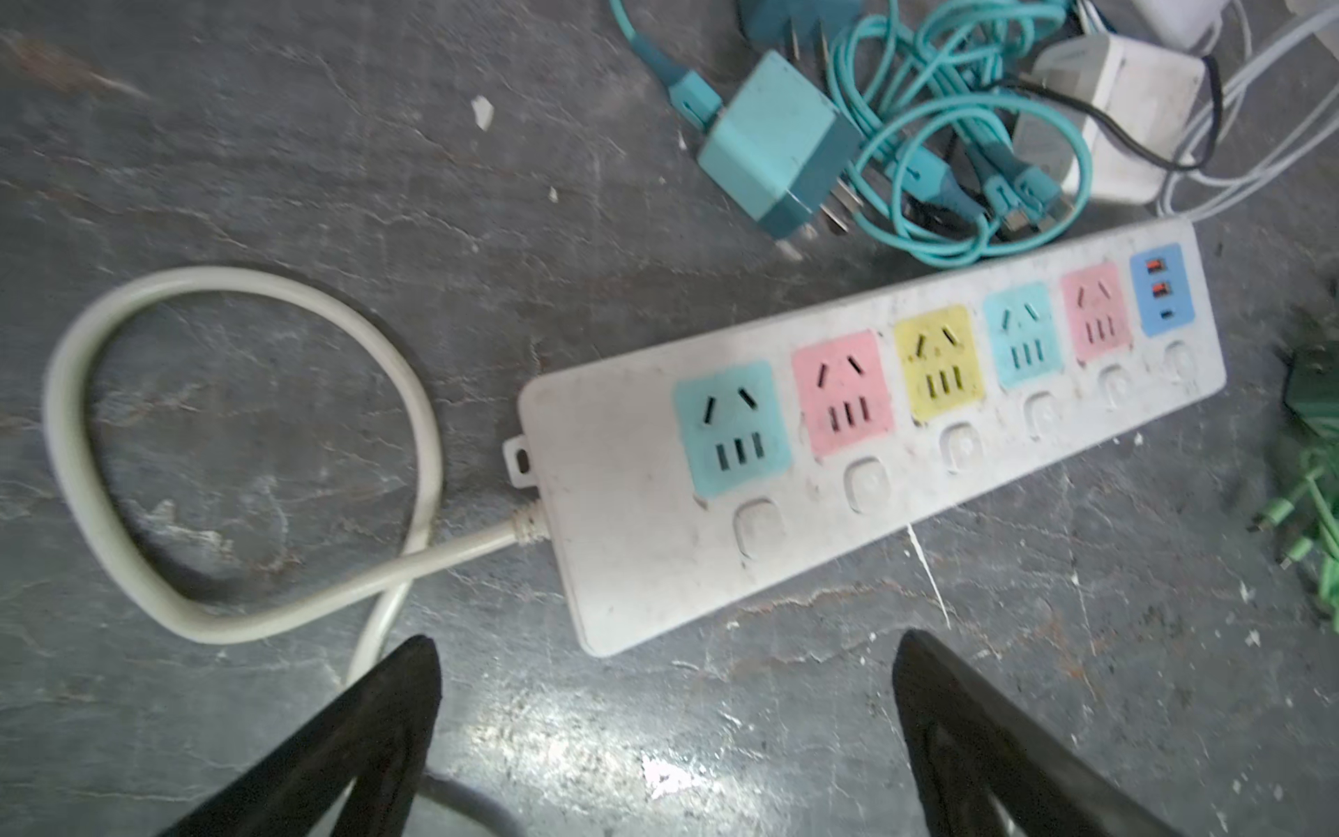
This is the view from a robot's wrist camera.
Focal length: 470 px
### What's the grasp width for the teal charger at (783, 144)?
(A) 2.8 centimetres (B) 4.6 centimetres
B

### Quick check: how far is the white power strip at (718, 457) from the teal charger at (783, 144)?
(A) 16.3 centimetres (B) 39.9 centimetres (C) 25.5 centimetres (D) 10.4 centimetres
D

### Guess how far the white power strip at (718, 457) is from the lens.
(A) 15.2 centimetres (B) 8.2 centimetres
A

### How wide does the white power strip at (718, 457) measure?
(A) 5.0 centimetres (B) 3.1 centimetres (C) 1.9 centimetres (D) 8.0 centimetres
D

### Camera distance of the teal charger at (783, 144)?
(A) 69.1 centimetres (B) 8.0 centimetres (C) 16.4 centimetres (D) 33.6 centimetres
C

